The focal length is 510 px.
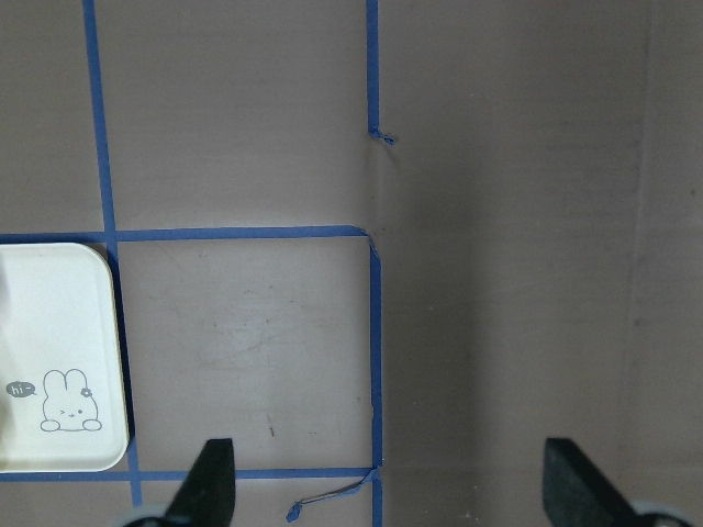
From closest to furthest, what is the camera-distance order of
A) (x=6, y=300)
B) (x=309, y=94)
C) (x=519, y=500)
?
(x=309, y=94), (x=6, y=300), (x=519, y=500)

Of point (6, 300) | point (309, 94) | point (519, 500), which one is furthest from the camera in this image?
point (519, 500)

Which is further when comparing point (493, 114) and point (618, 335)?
point (618, 335)

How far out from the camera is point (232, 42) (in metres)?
0.435

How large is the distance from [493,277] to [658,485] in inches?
10.87

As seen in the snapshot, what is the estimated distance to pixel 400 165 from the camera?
1.484 feet

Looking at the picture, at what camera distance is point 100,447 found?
1.631ft

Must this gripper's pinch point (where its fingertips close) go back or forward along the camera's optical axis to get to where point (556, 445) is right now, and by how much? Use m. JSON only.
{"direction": "back", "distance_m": 0.020}

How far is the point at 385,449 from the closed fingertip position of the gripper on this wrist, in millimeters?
361

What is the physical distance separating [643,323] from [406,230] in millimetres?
240

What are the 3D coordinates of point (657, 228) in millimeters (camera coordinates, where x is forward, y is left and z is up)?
(463, -276, 33)

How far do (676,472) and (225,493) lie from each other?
0.533 metres

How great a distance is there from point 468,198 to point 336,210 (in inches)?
4.68

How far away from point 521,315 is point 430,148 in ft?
0.579

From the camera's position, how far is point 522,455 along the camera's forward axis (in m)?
0.501

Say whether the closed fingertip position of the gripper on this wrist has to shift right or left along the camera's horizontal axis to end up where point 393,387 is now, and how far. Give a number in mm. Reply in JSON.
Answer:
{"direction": "right", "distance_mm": 25}

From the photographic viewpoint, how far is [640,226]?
18.21 inches

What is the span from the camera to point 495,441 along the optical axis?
49.8 centimetres

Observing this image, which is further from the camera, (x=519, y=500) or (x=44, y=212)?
(x=519, y=500)

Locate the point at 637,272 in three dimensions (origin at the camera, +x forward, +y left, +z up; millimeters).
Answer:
(470, -261, -7)

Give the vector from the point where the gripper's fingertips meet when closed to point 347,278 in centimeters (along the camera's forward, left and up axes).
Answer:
(31.0, 1.9, 4.6)

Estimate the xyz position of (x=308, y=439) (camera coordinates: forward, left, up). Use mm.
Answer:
(497, 45, -170)

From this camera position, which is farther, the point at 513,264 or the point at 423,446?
the point at 423,446

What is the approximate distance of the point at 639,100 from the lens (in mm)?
443

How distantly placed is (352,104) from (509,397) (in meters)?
0.311

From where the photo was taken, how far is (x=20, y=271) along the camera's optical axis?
1.531 ft

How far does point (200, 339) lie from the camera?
0.480 m
